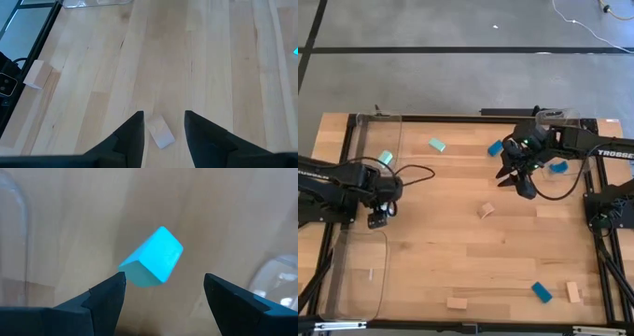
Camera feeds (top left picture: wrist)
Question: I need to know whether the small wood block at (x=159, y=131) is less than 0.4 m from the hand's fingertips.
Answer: yes

